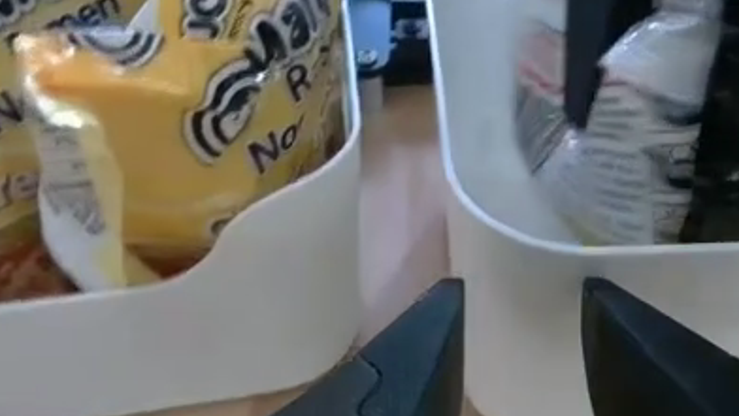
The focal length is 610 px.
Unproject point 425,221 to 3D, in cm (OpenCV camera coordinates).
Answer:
(2.2, 0.5, 23.9)

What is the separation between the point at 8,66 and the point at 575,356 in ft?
0.519

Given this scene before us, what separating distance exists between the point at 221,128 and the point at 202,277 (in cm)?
3.7

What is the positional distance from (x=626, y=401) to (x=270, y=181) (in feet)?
0.321

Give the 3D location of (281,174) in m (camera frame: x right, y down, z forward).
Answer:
(-0.021, -0.008, 0.153)

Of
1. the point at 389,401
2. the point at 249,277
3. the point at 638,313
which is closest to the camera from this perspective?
the point at 389,401

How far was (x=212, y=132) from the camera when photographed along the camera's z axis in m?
0.135

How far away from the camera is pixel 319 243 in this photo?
158mm

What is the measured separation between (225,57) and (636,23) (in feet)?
0.285

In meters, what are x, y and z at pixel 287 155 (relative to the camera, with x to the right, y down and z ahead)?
(-0.019, -0.013, 0.153)

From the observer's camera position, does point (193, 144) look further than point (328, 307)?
No

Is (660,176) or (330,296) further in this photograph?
(330,296)

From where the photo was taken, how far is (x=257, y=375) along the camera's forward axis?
0.582 feet

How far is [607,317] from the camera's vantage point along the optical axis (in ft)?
0.281

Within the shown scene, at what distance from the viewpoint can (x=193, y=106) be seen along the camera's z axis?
0.425 ft

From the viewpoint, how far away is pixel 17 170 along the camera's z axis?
17.2 cm

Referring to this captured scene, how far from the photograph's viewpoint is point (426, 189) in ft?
0.828

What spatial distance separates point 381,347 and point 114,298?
0.312 ft

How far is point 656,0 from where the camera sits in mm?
115

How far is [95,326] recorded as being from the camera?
0.158 meters

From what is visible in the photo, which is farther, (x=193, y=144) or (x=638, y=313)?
(x=193, y=144)

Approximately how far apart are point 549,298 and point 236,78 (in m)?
0.080

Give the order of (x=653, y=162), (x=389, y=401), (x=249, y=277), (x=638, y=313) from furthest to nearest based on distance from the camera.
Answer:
(x=249, y=277)
(x=653, y=162)
(x=638, y=313)
(x=389, y=401)
